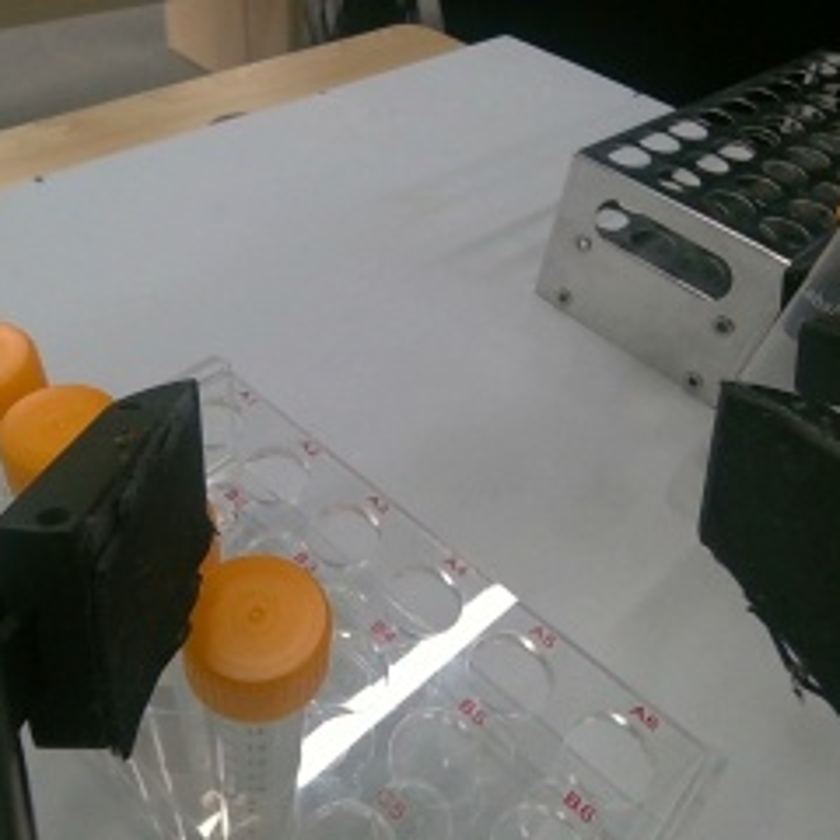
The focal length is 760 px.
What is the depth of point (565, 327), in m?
0.35
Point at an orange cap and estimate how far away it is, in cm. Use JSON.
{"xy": [257, 652], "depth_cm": 10.0}
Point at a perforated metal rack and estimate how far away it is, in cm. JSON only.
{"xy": [694, 222], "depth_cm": 29.2}
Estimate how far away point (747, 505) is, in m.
0.09
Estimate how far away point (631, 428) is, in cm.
30.9
